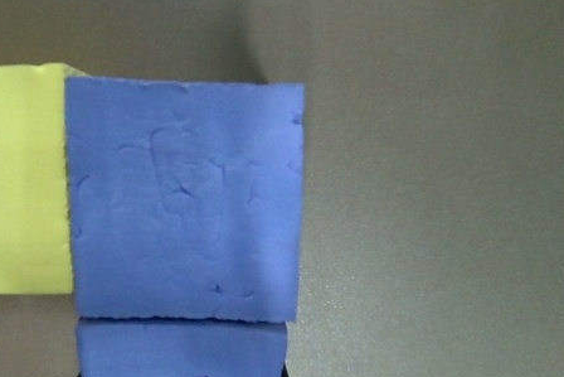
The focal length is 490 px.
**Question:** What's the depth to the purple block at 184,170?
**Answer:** 0.121 m

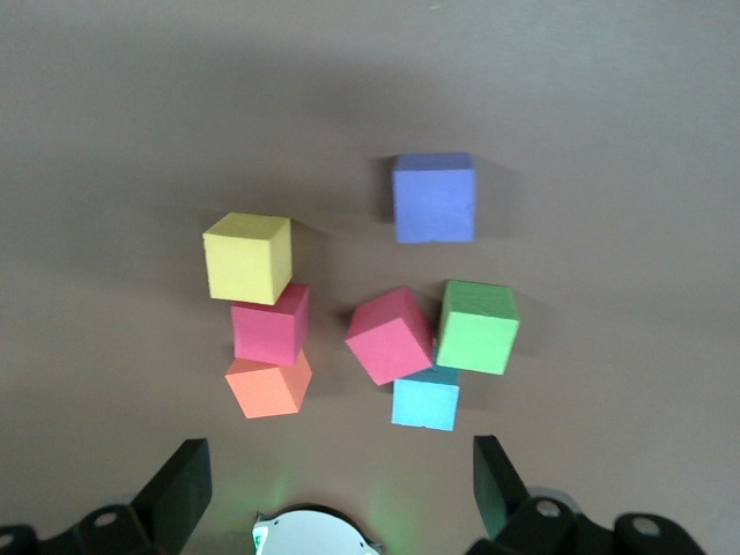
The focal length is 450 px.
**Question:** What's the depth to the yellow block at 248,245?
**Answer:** 0.375 m

